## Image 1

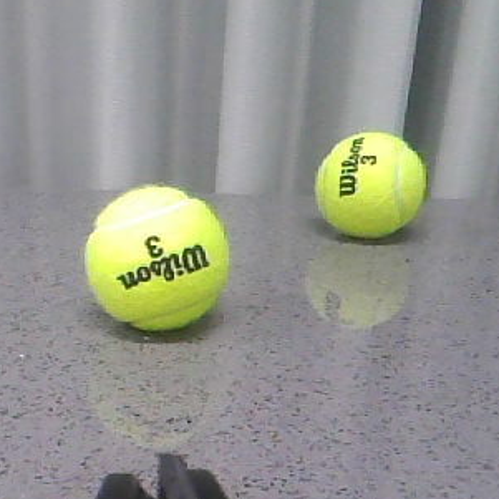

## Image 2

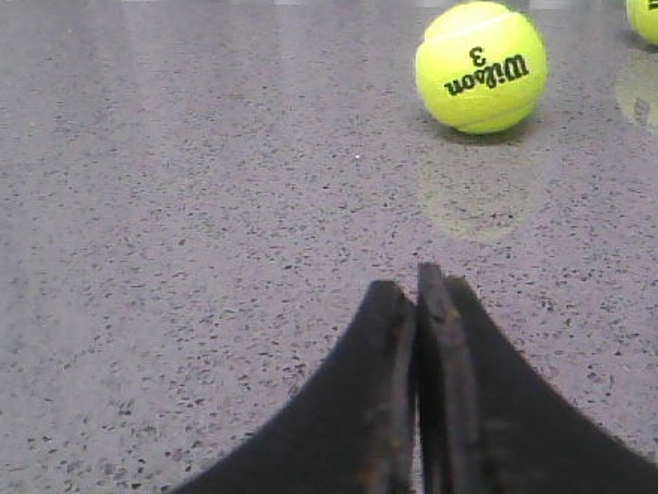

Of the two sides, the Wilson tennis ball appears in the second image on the right.
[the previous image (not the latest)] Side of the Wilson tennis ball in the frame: left.
